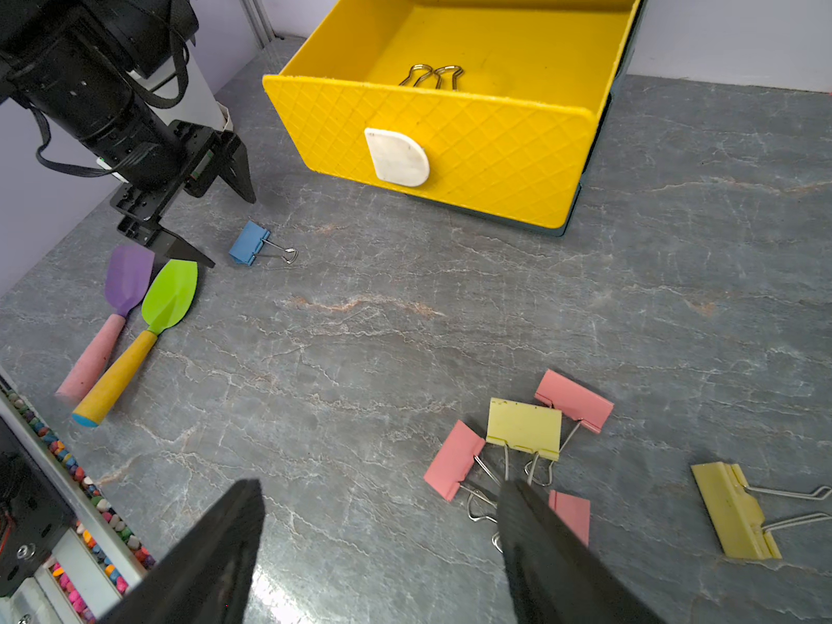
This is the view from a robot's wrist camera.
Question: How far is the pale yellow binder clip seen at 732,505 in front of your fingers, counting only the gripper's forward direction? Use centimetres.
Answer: 8.6 centimetres

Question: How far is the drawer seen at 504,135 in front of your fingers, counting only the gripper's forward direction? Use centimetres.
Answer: 12.0 centimetres

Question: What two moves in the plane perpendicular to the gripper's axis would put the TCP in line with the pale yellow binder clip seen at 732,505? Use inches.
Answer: right 8.9 inches, down 4.7 inches

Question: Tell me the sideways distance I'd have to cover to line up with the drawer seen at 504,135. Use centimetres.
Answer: right 5.9 centimetres

